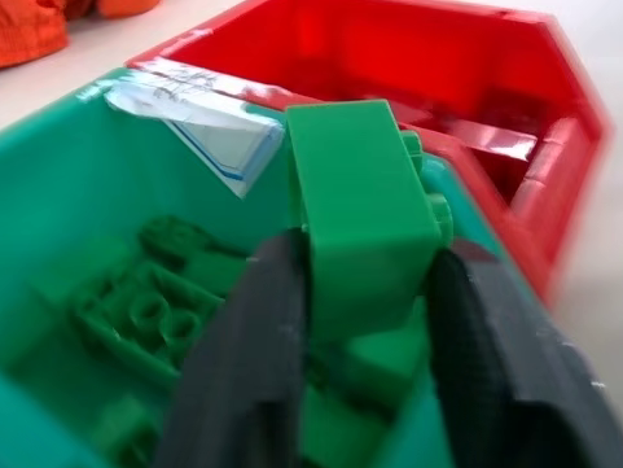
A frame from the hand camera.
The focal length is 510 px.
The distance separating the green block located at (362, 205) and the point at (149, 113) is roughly 136 millimetres.
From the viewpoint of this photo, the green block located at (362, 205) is 85 millimetres away.
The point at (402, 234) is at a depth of 81 millimetres.
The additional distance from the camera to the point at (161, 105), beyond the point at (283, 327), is 128 millimetres.
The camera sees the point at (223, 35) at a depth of 240 millimetres.
